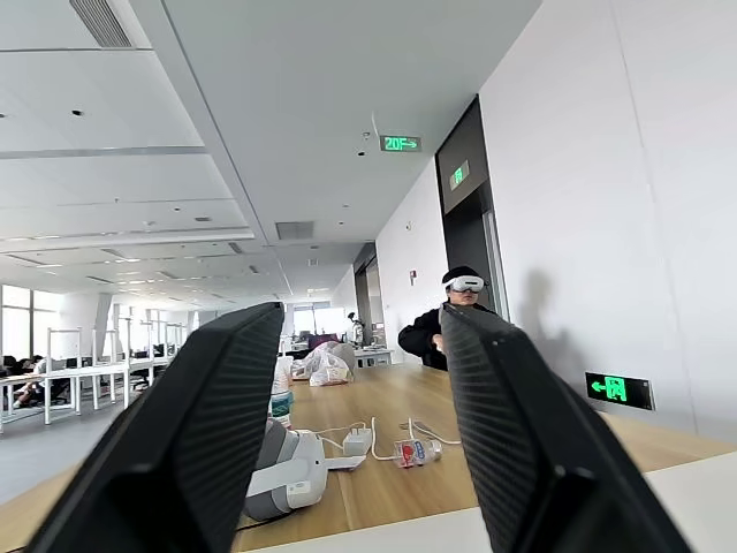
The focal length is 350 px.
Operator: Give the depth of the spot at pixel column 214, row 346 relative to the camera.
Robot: 6.8 centimetres
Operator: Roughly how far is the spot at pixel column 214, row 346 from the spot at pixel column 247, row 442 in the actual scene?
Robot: 2.3 centimetres
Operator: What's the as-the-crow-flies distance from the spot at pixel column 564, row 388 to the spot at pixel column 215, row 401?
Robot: 6.2 centimetres
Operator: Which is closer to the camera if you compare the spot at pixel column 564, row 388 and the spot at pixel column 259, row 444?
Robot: the spot at pixel column 564, row 388
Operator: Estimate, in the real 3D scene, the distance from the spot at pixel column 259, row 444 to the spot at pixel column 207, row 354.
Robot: 2.9 centimetres
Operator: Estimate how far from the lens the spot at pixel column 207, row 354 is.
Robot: 6.7 centimetres
